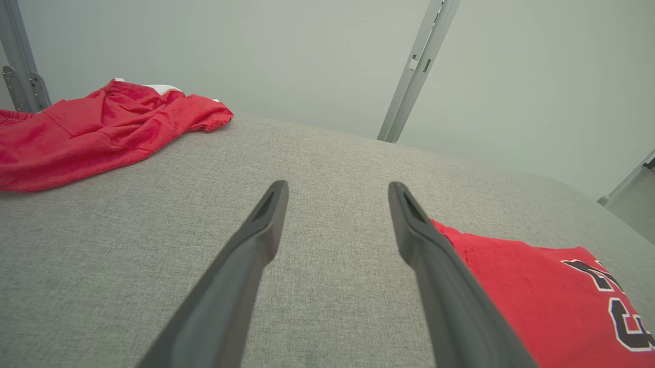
<question>Camera-to-point x=98, y=250 range in cm?</question>
<answer>Around 17.5cm.</answer>
<question>Which has the lower depth value, point x=258, y=333 or point x=196, y=124?</question>
<answer>Point x=258, y=333.</answer>
<question>Let me know whether point x=538, y=304 is farther from the camera than 30cm. Answer yes or no.</question>
<answer>No.</answer>
<question>What is the distance between the camera and point x=188, y=79 in cm?</question>
<answer>Around 66.8cm.</answer>
<question>hey which is further back, point x=550, y=195 or point x=468, y=112</question>
<answer>Point x=468, y=112.</answer>
<question>Measure how far point x=188, y=79 and point x=98, y=250 are from each other. (Unit: cm)</question>
<answer>Around 62.2cm.</answer>
<question>Point x=258, y=333 and point x=538, y=304: distance in cm?</question>
<answer>Around 22.3cm.</answer>
